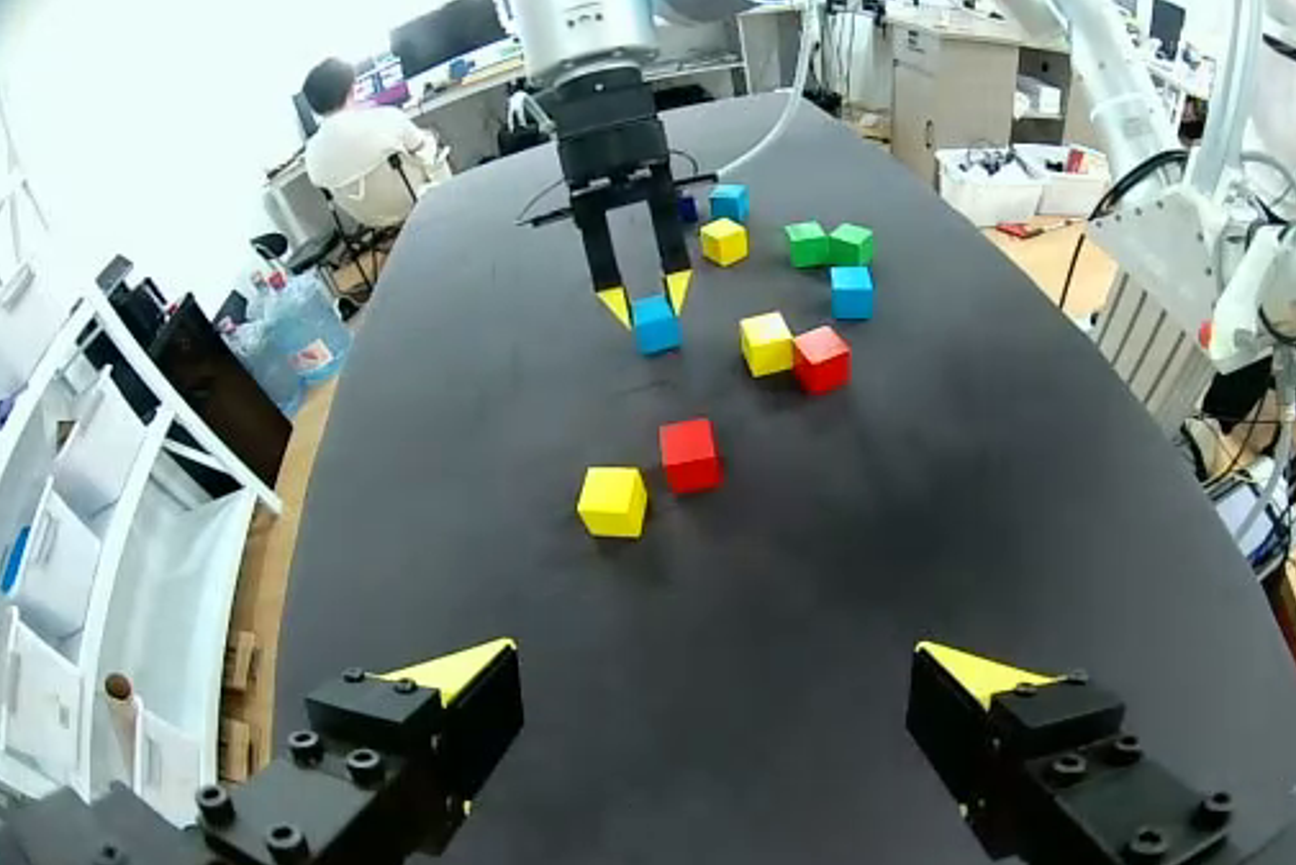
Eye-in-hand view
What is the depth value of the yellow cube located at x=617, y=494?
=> 30.2 cm
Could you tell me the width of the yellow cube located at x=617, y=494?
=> 3.8 cm
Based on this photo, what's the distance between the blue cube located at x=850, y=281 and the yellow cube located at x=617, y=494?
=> 24.0 cm
